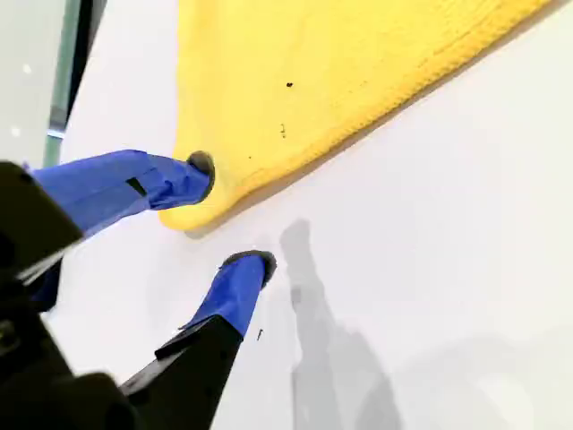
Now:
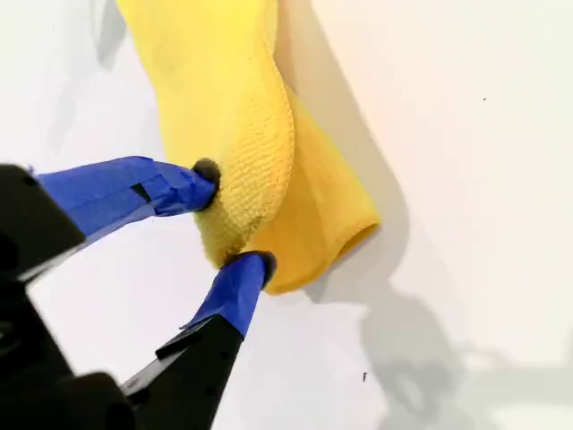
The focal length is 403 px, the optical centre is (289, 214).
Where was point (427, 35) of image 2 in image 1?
out of view
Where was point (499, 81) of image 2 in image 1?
out of view
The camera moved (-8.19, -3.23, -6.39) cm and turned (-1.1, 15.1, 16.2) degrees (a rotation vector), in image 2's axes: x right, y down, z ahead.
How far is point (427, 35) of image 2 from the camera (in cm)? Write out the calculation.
Same point in image 1: out of view, so can't triangulate
Depth ≈ 18.7 cm
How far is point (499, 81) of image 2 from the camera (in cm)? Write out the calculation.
Same point in image 1: out of view, so can't triangulate
Depth ≈ 17.2 cm
